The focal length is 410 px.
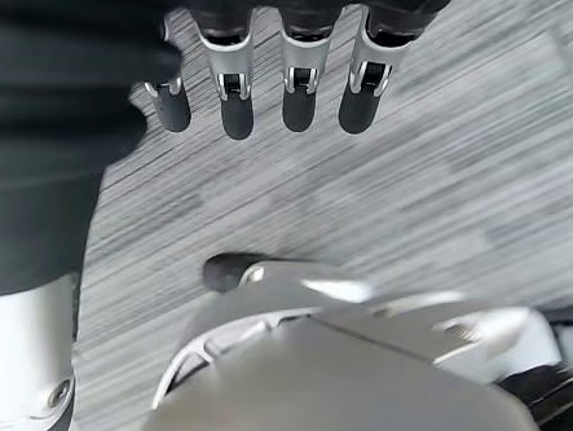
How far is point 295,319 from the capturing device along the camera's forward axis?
20.9 centimetres

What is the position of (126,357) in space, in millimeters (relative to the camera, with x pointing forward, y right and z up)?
(676, -278, -248)

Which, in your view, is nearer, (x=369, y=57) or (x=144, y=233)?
(x=369, y=57)

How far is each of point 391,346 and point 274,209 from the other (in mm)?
449

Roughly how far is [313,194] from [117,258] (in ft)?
1.125

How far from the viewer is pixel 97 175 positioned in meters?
0.074

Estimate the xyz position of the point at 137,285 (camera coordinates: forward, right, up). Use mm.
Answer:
(659, -250, -119)

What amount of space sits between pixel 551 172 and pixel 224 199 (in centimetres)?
43.6

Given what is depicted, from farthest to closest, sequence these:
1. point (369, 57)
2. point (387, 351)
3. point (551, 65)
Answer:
point (551, 65) → point (387, 351) → point (369, 57)

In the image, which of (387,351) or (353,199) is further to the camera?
(353,199)

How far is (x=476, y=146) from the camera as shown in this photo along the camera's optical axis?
0.597 meters

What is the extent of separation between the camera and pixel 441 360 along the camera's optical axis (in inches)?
7.25

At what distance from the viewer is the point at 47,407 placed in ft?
0.349

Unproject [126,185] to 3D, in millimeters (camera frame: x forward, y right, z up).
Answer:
(642, -264, 49)

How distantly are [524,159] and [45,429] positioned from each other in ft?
2.056

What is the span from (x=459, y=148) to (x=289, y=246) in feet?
0.873

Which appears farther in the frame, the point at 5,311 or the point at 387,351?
the point at 387,351

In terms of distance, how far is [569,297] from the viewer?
61.3 centimetres

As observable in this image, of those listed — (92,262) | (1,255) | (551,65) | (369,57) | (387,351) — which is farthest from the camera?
(92,262)

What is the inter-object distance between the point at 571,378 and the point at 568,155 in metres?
0.373

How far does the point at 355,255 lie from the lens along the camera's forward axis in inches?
24.63

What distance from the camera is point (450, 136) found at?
0.598 m

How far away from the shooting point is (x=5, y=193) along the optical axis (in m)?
0.055
